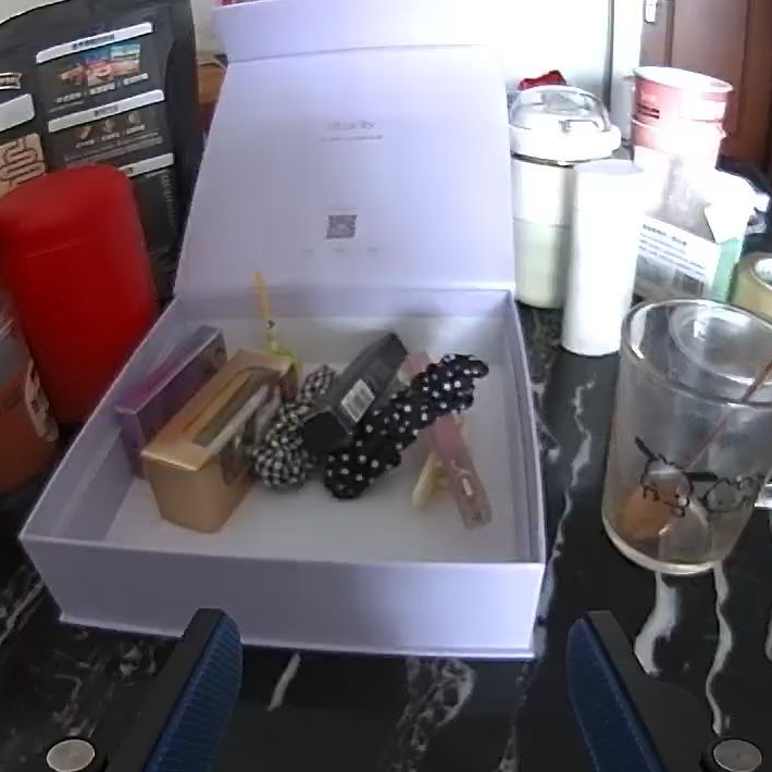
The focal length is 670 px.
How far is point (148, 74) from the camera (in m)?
0.396
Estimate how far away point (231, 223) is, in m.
0.427
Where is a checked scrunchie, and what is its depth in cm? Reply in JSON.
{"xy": [283, 448], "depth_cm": 33.7}
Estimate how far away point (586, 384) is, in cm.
42.3
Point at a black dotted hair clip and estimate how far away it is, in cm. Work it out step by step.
Pixel: (403, 419)
Endpoints: (325, 485), (479, 360)
Size in pixels = √((479 - 325)² + (485 - 360)²) = 198 px
Real size ≈ 10.0 cm
Distance from the camera = focal length · real size / size in pixels = 670 · 10.0 / 198 = 33.8 cm
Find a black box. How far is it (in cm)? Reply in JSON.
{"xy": [359, 381], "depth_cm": 35.5}
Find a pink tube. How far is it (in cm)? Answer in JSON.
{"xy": [457, 481], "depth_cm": 30.3}
